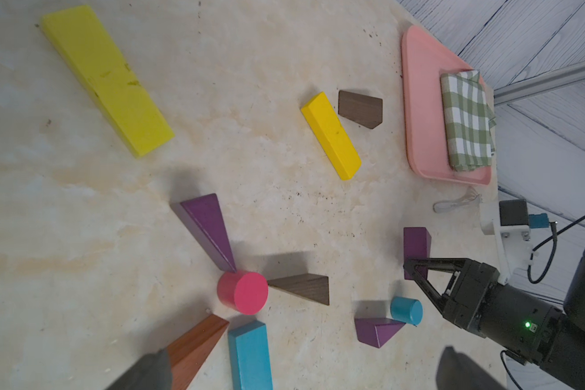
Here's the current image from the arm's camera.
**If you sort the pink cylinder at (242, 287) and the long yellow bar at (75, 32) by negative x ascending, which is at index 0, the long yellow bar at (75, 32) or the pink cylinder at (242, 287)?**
the pink cylinder

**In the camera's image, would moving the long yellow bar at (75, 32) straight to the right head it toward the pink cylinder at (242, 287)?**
yes

